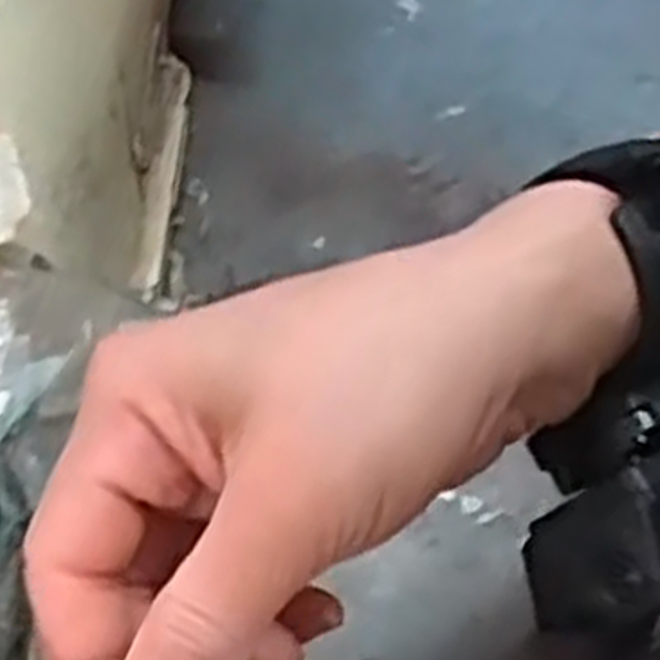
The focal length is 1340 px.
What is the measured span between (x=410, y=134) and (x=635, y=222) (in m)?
0.25

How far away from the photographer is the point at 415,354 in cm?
24.8

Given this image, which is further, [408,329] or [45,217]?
[45,217]

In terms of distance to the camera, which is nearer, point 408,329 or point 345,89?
point 408,329

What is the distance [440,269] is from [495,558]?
19.1 cm

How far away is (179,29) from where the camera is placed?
0.53 metres

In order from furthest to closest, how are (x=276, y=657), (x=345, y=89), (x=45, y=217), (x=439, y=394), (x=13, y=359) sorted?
(x=345, y=89) → (x=45, y=217) → (x=13, y=359) → (x=276, y=657) → (x=439, y=394)

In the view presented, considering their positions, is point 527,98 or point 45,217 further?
point 527,98

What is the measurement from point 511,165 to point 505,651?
183mm

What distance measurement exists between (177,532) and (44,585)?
34mm

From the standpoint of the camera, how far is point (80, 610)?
0.860 ft

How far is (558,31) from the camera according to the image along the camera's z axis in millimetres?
537

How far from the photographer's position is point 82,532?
0.26 m

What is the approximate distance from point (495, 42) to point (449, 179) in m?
0.07

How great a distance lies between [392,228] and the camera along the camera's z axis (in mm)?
501

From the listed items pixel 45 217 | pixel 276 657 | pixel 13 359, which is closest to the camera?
pixel 276 657

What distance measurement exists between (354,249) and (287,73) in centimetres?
8.2

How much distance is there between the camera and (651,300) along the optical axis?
28.3 cm

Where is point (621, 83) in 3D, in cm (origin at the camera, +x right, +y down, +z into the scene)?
(11.3, -9.6, 53.3)

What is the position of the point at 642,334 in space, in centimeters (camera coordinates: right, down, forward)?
(6.5, 0.1, 28.5)

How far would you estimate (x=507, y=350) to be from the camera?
0.26 metres

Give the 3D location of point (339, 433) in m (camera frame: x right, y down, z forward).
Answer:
(0.002, 0.019, 0.243)

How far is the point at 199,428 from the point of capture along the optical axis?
0.851 ft
